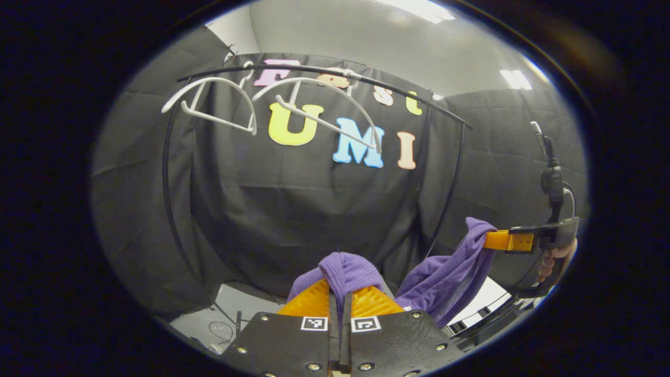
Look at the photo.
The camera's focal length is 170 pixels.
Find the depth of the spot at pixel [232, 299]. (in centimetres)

78.9 cm.

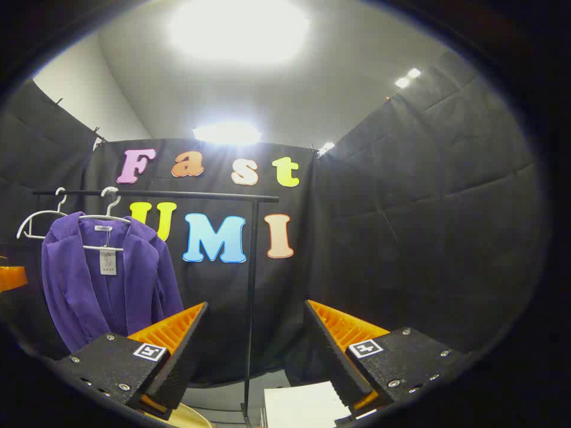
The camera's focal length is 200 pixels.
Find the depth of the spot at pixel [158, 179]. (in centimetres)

103.4 cm.

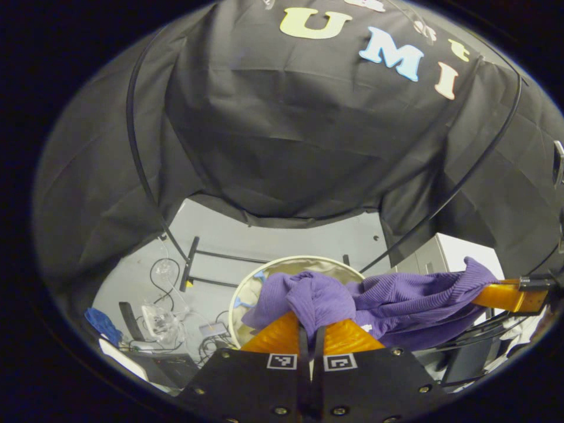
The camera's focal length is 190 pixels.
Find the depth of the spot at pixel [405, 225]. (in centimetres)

109.0 cm.

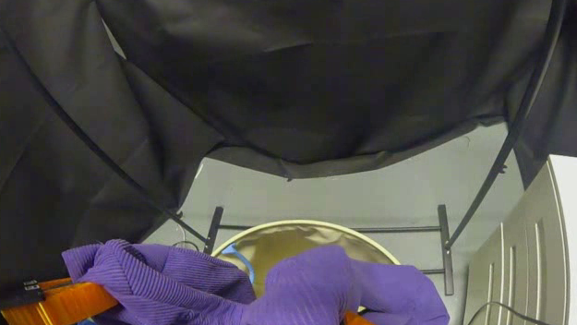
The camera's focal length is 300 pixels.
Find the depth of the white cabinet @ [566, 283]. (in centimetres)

20.0 cm.

